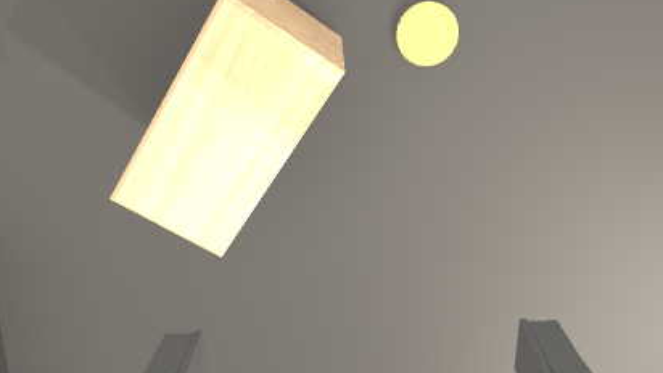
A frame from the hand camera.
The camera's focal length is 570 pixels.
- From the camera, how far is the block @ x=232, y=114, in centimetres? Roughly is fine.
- 13 centimetres or so.
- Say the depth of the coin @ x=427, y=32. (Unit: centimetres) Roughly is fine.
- 17 centimetres from the camera.
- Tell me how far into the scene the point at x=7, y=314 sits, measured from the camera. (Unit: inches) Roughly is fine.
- I'd say 8 inches.
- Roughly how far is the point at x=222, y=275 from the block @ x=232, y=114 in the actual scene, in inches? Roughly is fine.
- It's about 4 inches.
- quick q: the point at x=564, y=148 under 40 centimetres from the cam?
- yes
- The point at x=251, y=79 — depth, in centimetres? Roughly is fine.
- Looks like 13 centimetres.
